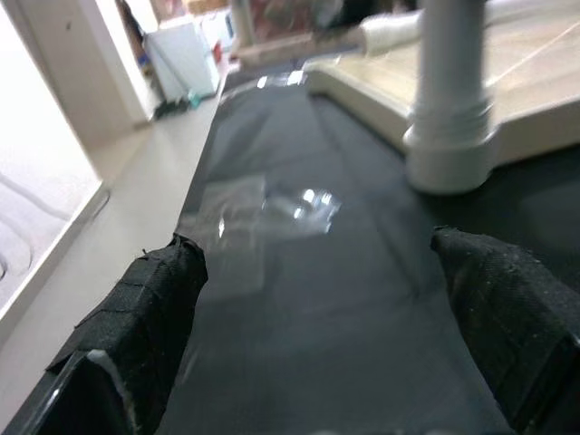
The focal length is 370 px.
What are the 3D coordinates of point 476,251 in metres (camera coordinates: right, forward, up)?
(0.044, 0.083, -0.008)

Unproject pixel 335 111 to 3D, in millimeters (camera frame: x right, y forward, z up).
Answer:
(55, 410, 122)

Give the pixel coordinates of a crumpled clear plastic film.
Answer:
(273, 208)

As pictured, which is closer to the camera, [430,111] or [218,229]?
[430,111]

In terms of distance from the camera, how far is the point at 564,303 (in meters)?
0.063

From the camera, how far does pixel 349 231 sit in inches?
8.67

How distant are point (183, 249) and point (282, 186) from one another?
0.661 ft

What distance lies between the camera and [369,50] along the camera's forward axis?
420 mm

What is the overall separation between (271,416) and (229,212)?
0.522ft

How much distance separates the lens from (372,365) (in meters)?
0.144

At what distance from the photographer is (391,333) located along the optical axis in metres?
0.154

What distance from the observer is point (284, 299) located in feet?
0.607

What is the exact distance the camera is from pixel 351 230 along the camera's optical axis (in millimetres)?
221

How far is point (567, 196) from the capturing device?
7.92 inches

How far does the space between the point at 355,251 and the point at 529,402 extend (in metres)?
0.139

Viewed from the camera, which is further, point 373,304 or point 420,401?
point 373,304

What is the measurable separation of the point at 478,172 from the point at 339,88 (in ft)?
0.777

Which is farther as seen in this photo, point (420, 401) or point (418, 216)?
point (418, 216)
